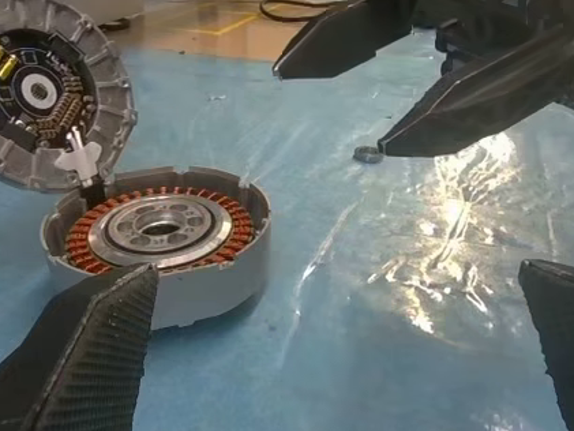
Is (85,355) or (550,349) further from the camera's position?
(550,349)

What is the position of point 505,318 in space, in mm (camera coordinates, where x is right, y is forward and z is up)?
(92, 223, -44)

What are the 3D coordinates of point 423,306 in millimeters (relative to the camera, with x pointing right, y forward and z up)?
(58, 228, -39)

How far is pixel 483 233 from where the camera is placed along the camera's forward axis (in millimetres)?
280

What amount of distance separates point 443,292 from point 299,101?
0.899 feet

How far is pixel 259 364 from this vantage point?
19.7 cm

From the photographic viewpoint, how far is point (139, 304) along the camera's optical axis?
9.5 centimetres

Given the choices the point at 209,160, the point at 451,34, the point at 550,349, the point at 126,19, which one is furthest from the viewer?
the point at 126,19

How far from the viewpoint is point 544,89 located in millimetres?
181

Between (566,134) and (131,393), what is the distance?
1.347 ft

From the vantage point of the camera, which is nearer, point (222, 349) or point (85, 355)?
point (85, 355)

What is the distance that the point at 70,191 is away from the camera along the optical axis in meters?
0.24

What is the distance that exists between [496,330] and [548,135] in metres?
0.24

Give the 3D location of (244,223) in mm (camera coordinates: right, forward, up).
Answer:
(-18, 230, -4)

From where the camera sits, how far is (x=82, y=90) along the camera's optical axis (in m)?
0.25

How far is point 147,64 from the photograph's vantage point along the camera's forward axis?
581mm

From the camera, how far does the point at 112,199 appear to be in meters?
0.25

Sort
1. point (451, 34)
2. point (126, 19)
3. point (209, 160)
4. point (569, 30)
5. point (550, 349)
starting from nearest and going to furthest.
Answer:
point (550, 349), point (569, 30), point (451, 34), point (209, 160), point (126, 19)

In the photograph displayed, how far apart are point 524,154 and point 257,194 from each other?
0.23m

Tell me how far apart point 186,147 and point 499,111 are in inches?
9.69

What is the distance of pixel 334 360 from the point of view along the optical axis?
0.20 metres

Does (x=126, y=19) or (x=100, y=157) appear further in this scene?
(x=126, y=19)

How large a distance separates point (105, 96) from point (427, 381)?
19.4cm
